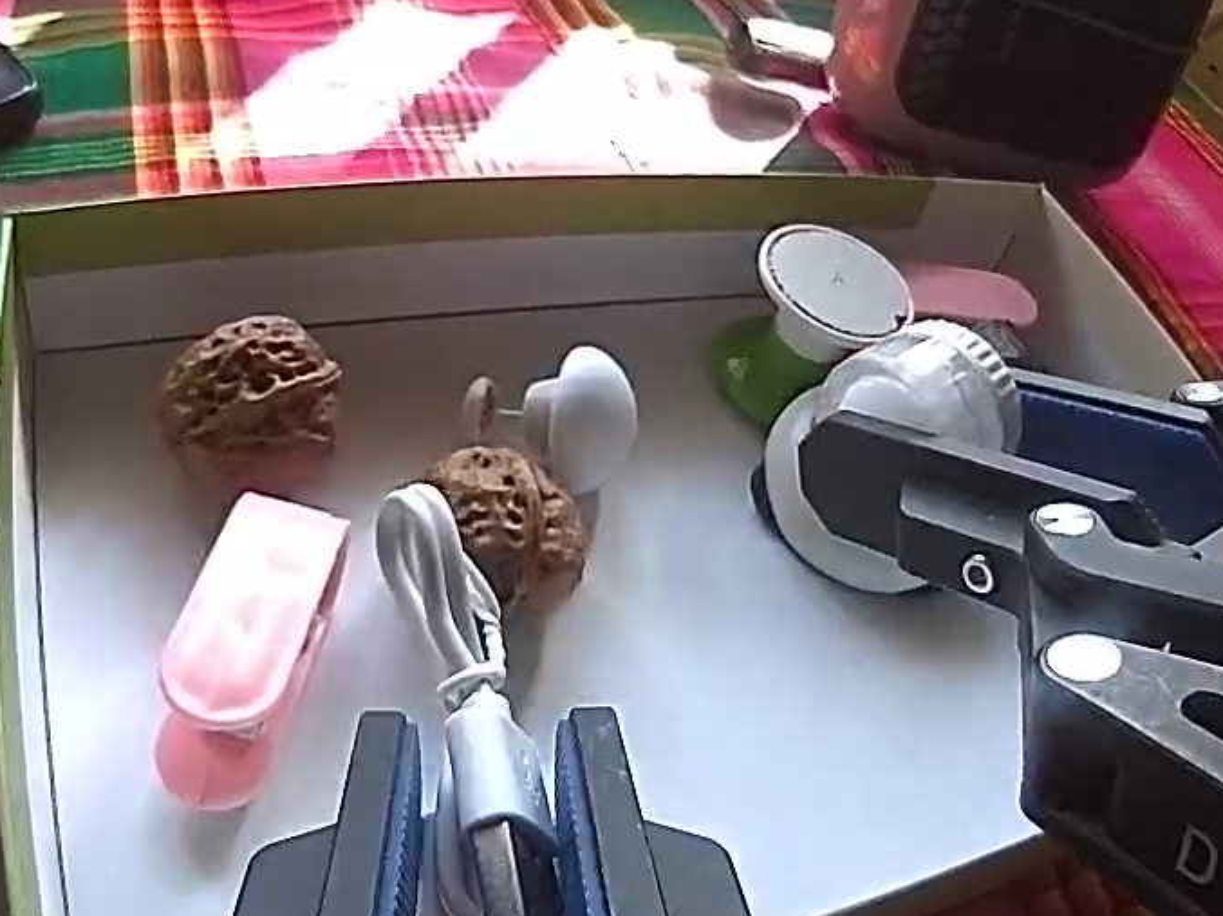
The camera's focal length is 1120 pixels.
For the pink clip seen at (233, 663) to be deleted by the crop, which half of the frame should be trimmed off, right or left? left
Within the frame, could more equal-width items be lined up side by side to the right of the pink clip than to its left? yes
